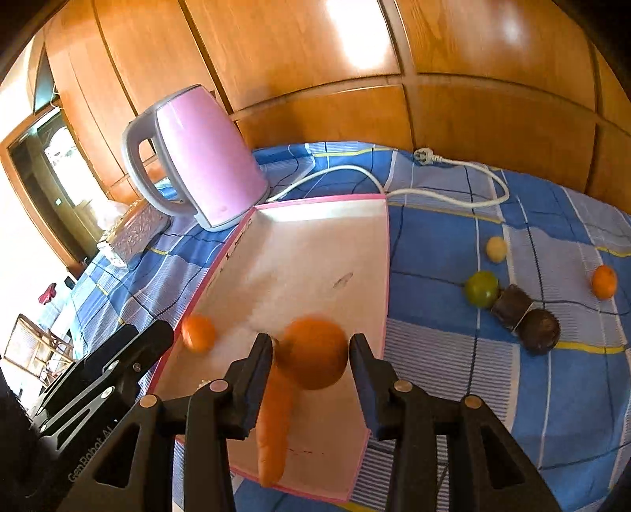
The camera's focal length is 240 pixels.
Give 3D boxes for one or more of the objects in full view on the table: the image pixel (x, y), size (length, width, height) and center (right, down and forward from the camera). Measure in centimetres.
- green lime: [481, 289]; [2.8, 2.7, 2.4]; [14.4, 2.9, 17.1] cm

